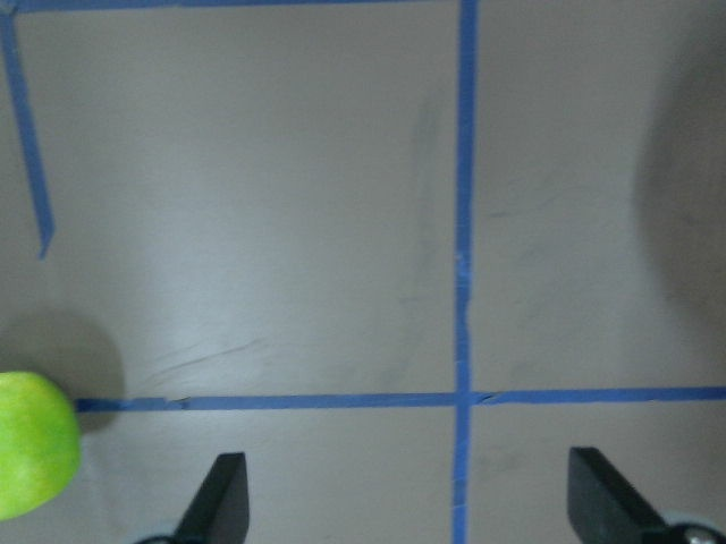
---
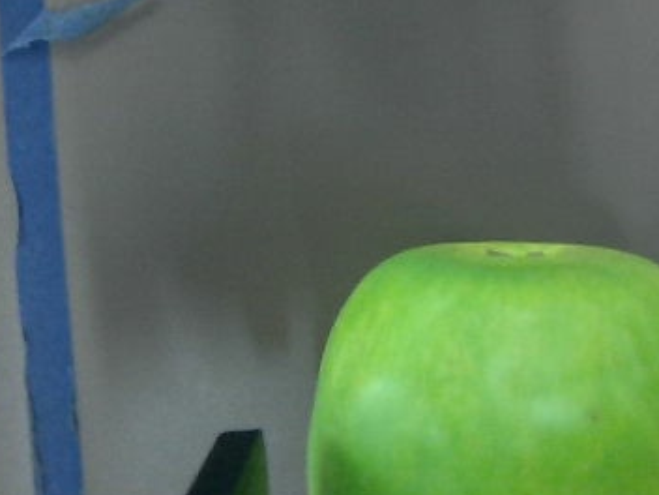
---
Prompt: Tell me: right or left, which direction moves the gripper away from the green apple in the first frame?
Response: right

